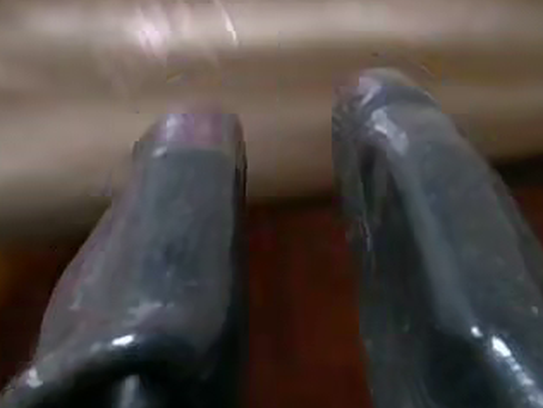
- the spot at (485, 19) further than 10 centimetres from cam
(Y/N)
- Y
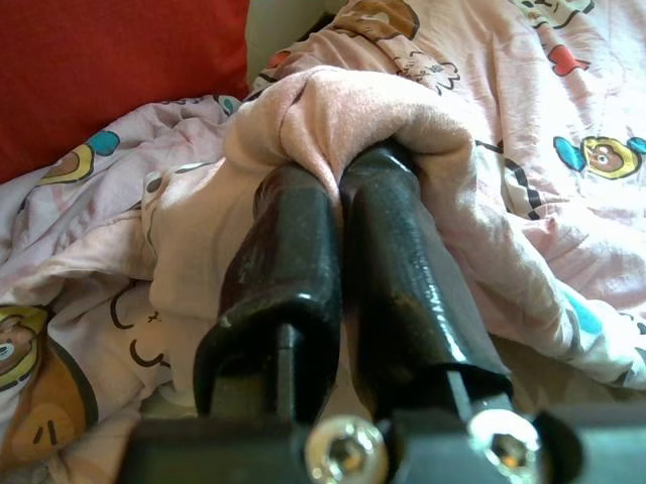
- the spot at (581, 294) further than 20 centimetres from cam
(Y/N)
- Y
